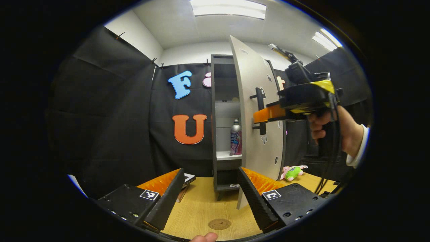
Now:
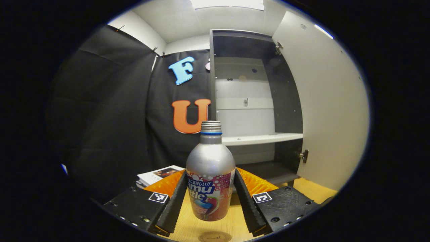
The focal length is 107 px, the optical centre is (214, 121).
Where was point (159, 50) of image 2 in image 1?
[158, 60]
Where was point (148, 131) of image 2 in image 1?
[151, 141]
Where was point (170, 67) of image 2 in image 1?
[169, 80]
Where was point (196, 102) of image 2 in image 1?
[194, 117]
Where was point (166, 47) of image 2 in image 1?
[163, 54]
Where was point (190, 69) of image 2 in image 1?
[188, 84]
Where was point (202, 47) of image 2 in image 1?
[199, 61]
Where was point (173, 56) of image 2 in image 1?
[171, 68]
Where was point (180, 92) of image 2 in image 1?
[180, 106]
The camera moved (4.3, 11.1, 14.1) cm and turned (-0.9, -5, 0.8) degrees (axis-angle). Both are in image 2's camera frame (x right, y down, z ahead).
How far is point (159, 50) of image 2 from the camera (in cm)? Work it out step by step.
In image 1: (158, 60)
Lens distortion: too large to triangulate
Depth by eye ~ 115.7 cm
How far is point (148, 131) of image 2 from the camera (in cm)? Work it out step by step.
In image 1: (151, 141)
Lens distortion: too large to triangulate
Depth by eye ~ 76.9 cm
